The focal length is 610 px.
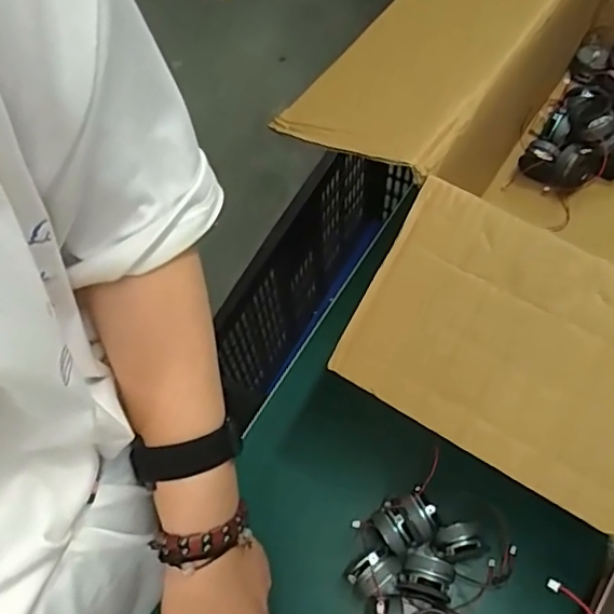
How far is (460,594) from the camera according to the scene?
1.494 ft

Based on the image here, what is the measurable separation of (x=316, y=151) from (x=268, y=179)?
157mm

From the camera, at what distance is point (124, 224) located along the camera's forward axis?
1.059 ft

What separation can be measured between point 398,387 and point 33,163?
24.6 cm

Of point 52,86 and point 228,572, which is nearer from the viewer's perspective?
point 52,86

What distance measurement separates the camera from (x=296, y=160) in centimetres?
148.9

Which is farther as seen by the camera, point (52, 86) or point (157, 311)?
point (157, 311)

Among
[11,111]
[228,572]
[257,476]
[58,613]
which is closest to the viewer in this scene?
[11,111]

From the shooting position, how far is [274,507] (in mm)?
504

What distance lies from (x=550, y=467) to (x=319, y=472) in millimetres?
209

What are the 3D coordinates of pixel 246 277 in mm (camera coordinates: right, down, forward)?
(-92, -45, 973)

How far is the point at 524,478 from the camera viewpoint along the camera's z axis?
0.358 m

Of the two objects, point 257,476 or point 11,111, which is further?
point 257,476

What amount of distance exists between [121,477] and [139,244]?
148 mm

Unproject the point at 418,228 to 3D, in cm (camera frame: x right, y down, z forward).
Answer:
(7.4, -5.1, 39.3)

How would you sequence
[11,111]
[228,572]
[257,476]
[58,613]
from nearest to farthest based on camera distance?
[11,111] → [58,613] → [228,572] → [257,476]

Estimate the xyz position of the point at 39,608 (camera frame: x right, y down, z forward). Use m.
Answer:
(-0.142, 0.162, 0.334)

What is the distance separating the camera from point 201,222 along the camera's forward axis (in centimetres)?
34.4

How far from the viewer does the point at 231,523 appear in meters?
0.375

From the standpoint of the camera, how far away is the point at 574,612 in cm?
42.2

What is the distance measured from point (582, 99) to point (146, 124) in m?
0.451

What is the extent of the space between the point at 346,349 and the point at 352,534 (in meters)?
0.172

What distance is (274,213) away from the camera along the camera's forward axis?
156.7 centimetres
